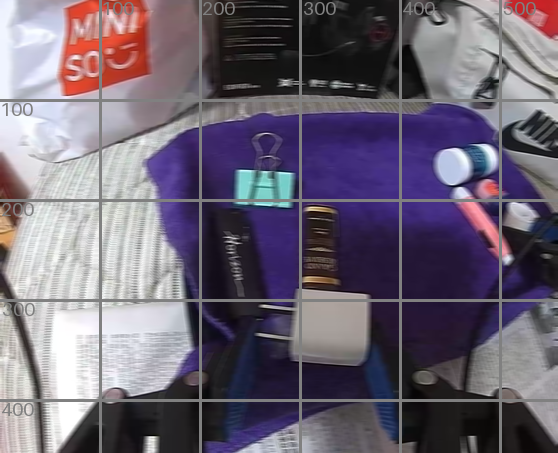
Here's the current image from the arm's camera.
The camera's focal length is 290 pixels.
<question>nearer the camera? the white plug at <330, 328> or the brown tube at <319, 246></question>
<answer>The nearer one is the white plug.</answer>
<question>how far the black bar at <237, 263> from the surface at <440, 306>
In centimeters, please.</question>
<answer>Roughly 14.0 cm.</answer>
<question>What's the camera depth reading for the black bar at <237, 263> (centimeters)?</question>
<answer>It's about 17.3 cm away.</answer>
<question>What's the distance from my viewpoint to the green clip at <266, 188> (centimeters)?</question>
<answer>Somewhere near 20.8 cm.</answer>
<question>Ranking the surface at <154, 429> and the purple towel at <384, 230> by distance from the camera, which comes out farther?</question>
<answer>The purple towel at <384, 230> sits farther back.</answer>
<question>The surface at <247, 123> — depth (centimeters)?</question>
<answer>Approximately 22.7 cm.</answer>
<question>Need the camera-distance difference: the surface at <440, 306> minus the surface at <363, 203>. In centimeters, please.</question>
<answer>Estimated -5.1 cm.</answer>
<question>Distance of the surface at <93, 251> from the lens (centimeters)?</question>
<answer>Close to 19.3 cm.</answer>
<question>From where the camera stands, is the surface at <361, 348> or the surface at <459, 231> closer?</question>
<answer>Looks like the surface at <361, 348>.</answer>
